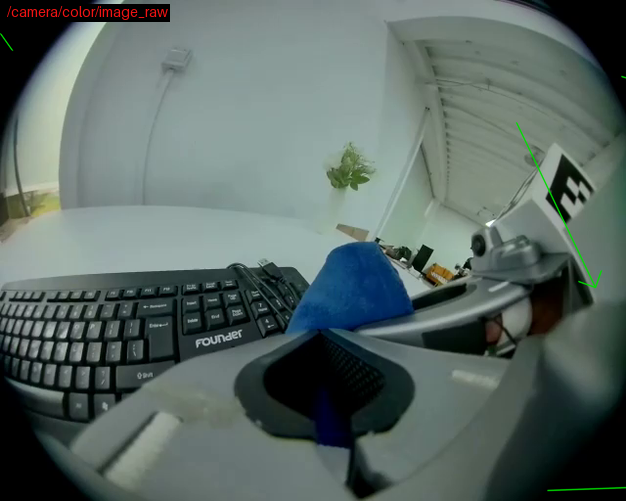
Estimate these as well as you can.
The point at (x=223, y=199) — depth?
53.6 cm
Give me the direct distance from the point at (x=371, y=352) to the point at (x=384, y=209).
180.8 cm
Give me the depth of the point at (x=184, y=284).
11.7 cm
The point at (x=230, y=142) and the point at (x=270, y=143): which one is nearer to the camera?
the point at (x=230, y=142)
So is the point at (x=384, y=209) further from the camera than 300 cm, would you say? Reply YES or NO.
NO
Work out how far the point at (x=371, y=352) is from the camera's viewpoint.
6.6 cm
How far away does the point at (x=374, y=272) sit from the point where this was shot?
9.0 cm
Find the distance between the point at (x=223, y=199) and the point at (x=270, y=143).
31.3 cm
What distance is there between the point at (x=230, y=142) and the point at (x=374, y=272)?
67.4 cm
